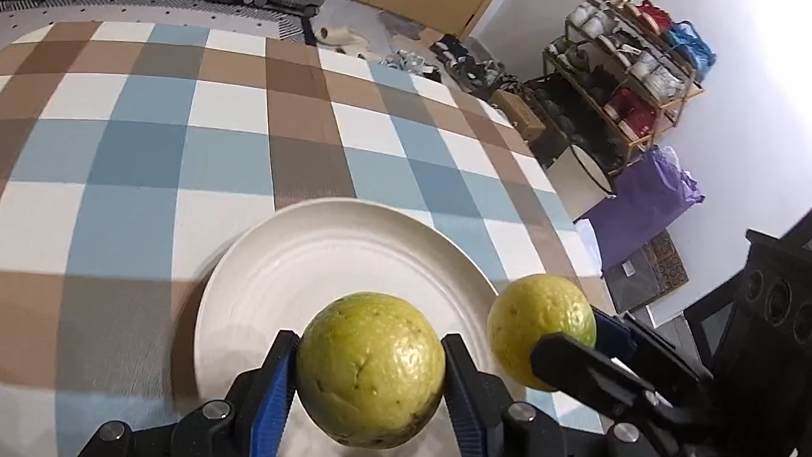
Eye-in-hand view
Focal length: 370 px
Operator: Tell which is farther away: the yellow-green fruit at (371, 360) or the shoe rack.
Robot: The shoe rack
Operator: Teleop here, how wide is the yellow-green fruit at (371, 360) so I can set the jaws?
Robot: 45 mm
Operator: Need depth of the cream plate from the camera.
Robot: 251 mm
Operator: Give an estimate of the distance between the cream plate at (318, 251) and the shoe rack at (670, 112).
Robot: 1861 mm
